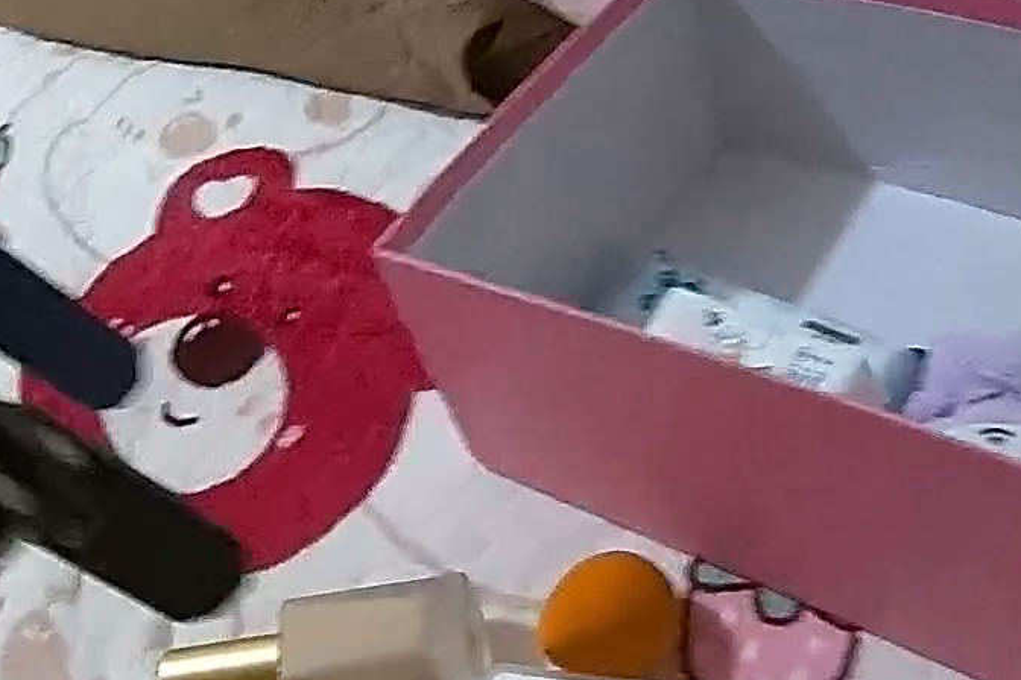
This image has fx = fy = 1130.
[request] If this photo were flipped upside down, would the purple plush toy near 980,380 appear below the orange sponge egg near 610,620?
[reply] yes
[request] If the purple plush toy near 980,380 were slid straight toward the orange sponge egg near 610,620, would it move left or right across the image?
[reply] left
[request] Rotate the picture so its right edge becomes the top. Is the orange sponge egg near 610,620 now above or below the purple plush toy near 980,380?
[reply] below
